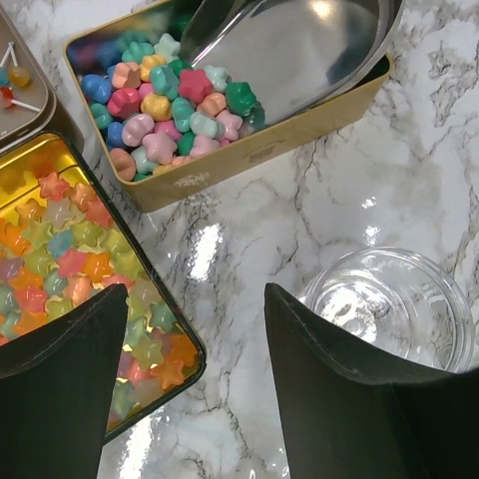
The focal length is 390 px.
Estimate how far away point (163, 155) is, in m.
0.254
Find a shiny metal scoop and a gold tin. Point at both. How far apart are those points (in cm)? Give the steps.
Shiny metal scoop: at (301, 52), depth ≈ 27.3 cm
Gold tin: at (169, 187), depth ≈ 25.0 cm
Difference in the image plane ≈ 13.4 cm
Depth difference = 27.3 - 25.0 = 2.3 cm
Straight-line distance = √(difference in the image plane² + depth difference²) = √(13.4² + 2.3²) = 13.6 cm
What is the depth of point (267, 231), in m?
0.272
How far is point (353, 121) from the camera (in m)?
0.288
